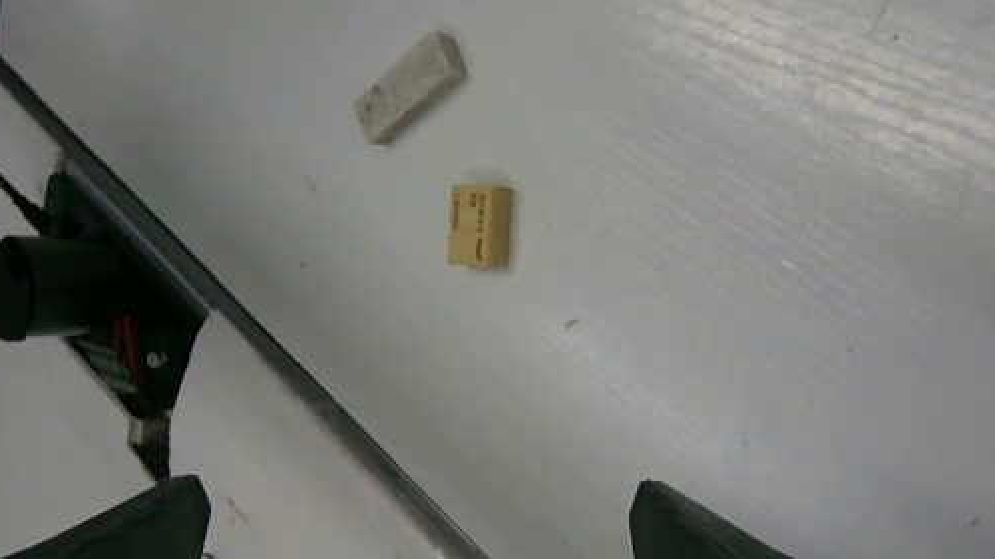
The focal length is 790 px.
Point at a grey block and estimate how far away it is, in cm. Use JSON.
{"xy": [411, 87], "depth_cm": 33.0}
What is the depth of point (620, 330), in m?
0.291
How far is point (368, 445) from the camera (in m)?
0.390
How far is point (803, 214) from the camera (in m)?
0.245
